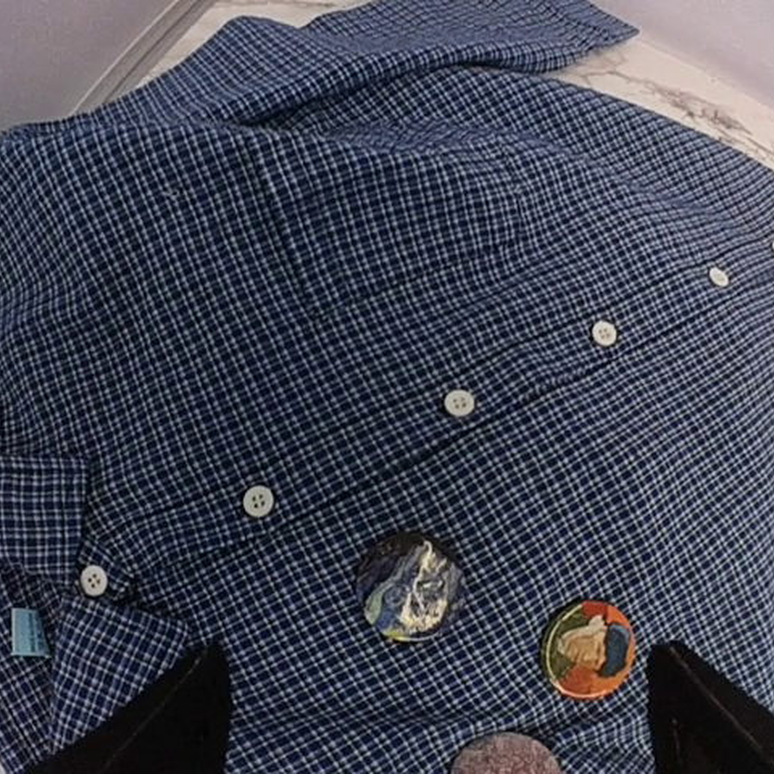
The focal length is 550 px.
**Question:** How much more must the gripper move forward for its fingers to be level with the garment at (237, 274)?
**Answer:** Looks like 16.5 cm.

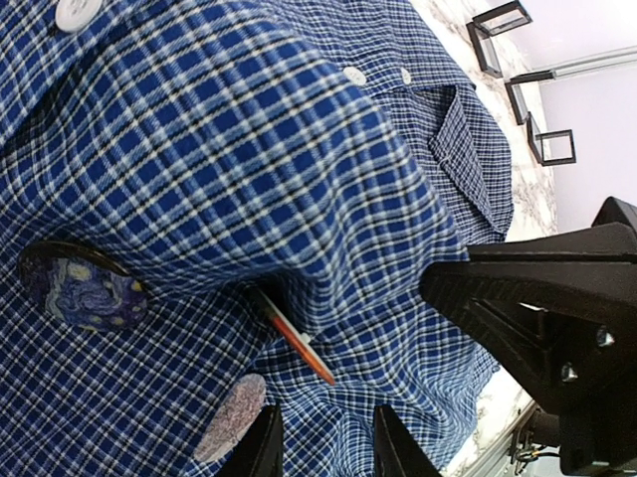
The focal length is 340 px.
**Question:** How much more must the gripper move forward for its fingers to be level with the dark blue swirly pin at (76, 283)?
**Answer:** Looks like 0.6 cm.

